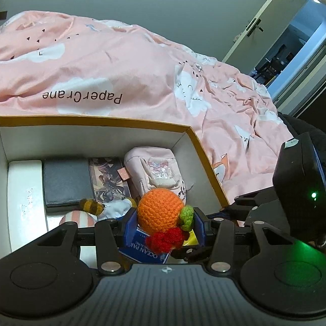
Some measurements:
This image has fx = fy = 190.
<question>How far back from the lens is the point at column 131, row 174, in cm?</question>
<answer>29.1 centimeters.</answer>
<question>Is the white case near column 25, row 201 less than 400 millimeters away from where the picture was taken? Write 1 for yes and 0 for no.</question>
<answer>1</answer>
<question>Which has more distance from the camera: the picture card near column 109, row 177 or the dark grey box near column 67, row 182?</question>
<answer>The picture card.</answer>
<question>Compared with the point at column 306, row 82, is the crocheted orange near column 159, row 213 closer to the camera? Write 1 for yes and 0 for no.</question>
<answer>1</answer>
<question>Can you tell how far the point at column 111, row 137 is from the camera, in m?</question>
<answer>0.265 meters.</answer>
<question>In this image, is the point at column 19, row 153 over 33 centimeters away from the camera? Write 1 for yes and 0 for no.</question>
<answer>0</answer>
